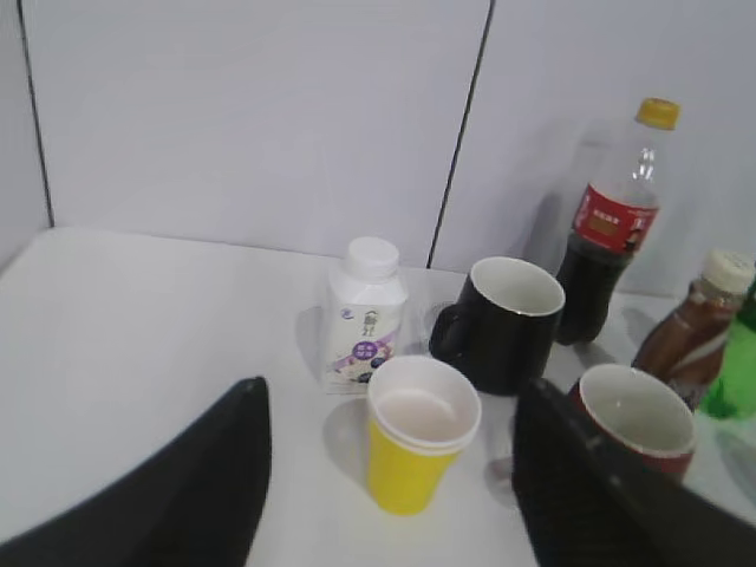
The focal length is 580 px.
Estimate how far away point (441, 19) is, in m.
0.510
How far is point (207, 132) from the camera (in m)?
0.560
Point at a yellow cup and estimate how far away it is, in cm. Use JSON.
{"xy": [419, 444], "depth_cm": 33.5}
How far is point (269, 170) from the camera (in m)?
0.583
